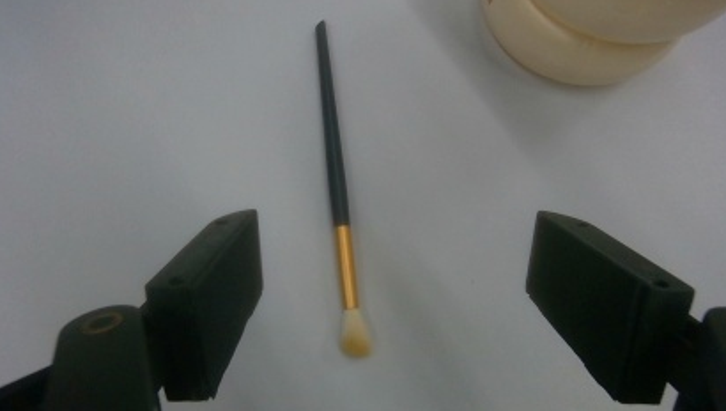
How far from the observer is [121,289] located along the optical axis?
0.163 m

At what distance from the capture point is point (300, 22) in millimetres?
200

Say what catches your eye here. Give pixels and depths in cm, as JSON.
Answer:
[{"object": "brush", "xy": [339, 201], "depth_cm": 17.6}]

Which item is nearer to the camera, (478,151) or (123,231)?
(123,231)

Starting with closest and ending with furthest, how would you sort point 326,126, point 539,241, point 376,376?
1. point 539,241
2. point 376,376
3. point 326,126

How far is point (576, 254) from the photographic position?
8.3 centimetres

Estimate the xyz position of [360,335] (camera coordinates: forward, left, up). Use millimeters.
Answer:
(165, 1, -56)

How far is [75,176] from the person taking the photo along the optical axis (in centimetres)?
17.3

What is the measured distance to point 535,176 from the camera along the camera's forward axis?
0.190m

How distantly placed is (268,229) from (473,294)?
9.7cm

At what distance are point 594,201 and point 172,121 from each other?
20.8cm

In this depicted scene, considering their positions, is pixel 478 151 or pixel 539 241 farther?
pixel 478 151

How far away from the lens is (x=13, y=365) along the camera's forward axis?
154 millimetres

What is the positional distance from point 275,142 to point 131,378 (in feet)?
0.473

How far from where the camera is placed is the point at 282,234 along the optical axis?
17.4cm

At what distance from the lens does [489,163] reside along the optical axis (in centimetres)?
19.0

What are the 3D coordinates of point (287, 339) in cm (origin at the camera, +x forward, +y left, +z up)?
(16.4, 3.2, -5.7)

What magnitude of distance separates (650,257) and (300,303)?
0.167m
